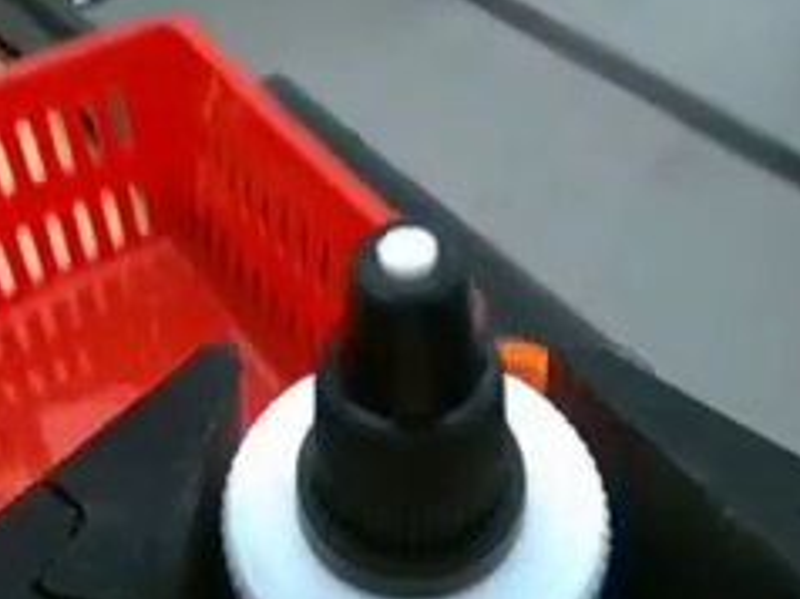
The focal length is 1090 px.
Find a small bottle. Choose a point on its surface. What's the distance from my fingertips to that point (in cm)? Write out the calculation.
Where the fingertips would meet: pixel (388, 387), depth ≈ 10.9 cm
Small bottle: pixel (418, 499), depth ≈ 7.1 cm
Forward = object depth - fingertip depth = 7.1 - 10.9 = -3.8 cm
Right of the fingertips ≈ -0.2 cm
Down from the fingertips ≈ 0.1 cm
Distance = √(forward² + right² + down²) = √((-3.8)² + (-0.2)² + 0.1²) = 3.8 cm
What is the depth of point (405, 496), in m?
0.071
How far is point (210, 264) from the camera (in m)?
0.250
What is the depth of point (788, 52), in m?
1.694
